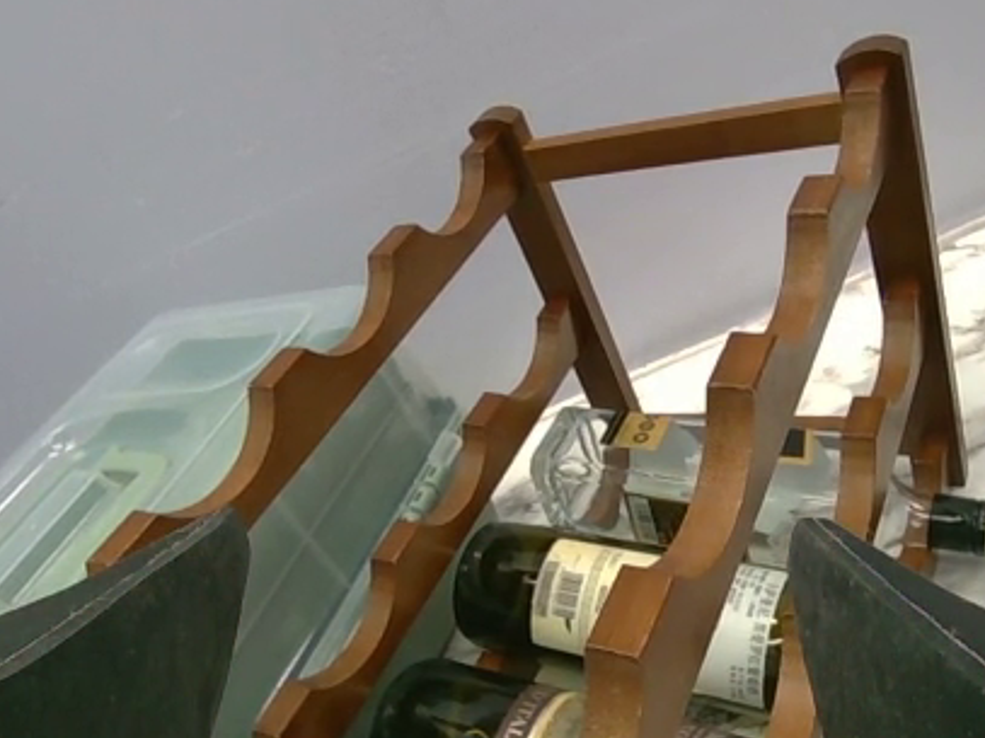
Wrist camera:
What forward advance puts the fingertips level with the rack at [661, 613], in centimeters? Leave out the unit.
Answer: 3
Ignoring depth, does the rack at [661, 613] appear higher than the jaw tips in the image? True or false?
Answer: false
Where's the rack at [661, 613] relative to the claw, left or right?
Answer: right
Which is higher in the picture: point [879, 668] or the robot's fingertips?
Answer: the robot's fingertips
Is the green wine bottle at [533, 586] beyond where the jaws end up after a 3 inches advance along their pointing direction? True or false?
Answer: true
